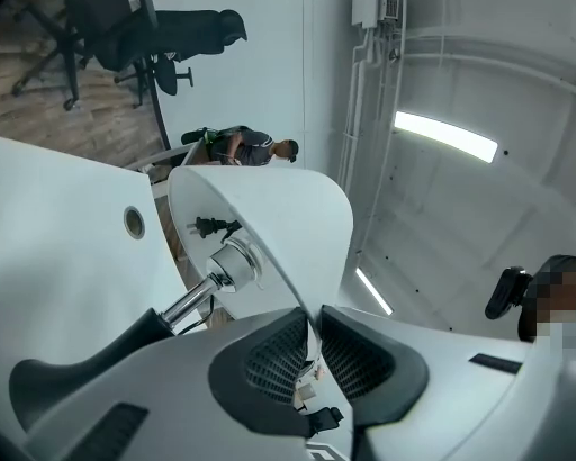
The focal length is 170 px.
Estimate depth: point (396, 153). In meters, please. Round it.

About 2.66 m.

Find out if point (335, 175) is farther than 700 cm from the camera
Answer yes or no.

No.

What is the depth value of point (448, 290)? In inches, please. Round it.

About 88 in.

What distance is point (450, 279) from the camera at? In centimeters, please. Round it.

About 216 cm.

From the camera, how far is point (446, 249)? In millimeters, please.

About 2179 mm.

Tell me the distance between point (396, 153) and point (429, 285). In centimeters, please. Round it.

About 272 cm.

